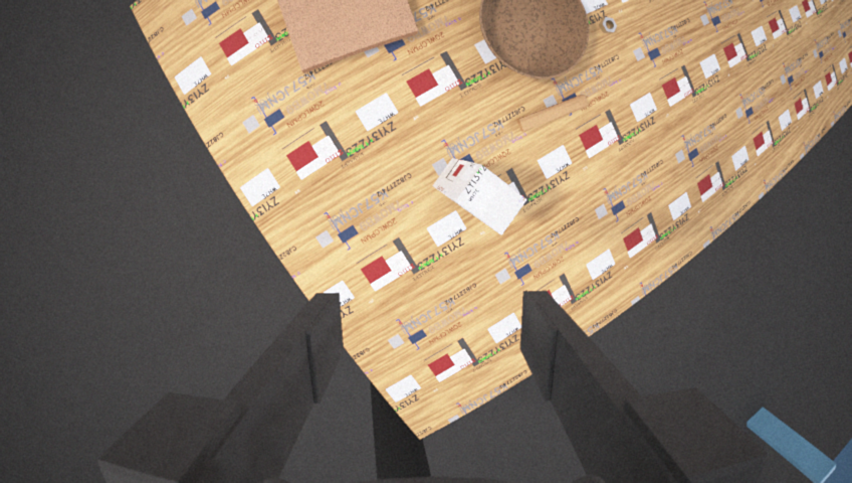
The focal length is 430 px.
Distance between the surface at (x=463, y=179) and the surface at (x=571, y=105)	199mm
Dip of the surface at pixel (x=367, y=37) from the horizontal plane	0°
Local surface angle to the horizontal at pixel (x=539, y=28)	0°
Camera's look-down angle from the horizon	74°
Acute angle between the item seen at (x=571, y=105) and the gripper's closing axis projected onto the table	22°
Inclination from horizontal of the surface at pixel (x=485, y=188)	0°
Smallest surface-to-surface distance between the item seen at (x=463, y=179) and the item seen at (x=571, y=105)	75mm
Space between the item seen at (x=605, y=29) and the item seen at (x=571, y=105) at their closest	92mm
